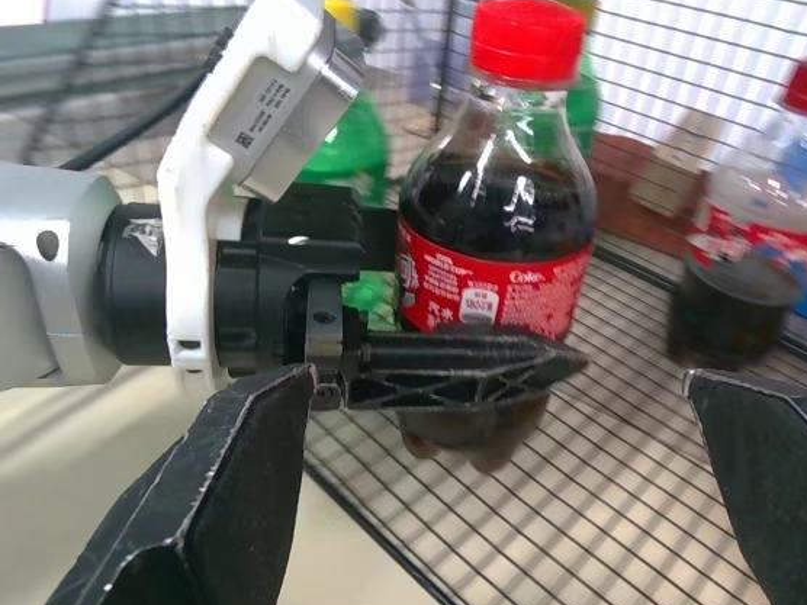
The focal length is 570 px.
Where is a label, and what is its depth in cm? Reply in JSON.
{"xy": [446, 285], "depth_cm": 17.5}
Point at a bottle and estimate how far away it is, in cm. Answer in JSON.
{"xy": [772, 212], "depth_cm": 25.5}
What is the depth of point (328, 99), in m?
0.137
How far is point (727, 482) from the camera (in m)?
0.090
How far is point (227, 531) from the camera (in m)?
0.063
